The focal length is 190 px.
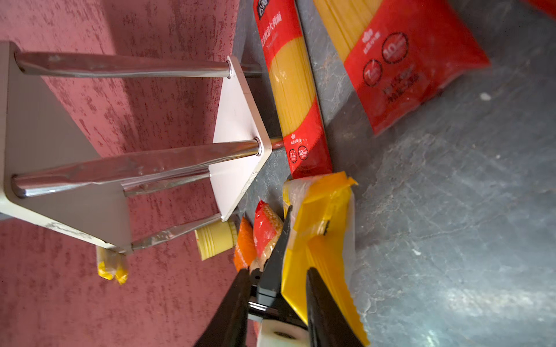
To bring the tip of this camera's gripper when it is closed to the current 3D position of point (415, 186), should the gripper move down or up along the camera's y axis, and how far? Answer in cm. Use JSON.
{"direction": "up", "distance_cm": 3.4}

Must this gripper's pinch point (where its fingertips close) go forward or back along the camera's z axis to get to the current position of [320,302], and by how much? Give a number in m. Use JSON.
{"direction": "back", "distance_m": 0.023}

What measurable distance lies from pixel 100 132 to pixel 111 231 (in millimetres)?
324

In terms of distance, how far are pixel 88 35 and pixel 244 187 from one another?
16.60 inches

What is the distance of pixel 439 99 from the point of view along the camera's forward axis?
158 millimetres

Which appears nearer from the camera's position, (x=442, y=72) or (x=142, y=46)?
(x=442, y=72)

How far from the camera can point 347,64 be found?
0.654ft

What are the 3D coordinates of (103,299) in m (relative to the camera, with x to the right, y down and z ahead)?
(-0.584, 0.417, 0.664)

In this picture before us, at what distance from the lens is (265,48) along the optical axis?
12.28 inches

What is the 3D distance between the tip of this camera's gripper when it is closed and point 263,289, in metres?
0.11

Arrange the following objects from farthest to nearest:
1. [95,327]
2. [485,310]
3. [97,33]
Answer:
[95,327] → [97,33] → [485,310]

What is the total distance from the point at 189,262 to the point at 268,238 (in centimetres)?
57.3

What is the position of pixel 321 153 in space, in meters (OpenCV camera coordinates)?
(0.064, -0.020, 0.267)

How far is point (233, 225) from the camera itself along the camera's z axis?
722mm

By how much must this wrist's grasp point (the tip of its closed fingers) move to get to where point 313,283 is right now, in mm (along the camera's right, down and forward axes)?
(17, -6, -13)

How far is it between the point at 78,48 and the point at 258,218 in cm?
49.5

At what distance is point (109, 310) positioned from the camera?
2.154 feet

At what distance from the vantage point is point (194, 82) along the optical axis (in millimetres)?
576

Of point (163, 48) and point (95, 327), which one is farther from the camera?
point (95, 327)

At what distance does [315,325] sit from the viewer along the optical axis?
7.4 centimetres

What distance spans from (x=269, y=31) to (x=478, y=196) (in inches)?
11.97

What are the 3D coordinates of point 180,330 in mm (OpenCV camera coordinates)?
(-334, 541, 693)

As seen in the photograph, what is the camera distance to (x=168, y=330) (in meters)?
0.68

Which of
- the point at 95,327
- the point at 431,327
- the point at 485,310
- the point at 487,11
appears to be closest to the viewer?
the point at 487,11

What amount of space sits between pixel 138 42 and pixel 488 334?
2.214ft

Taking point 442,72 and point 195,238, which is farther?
point 195,238

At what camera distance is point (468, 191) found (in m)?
0.15
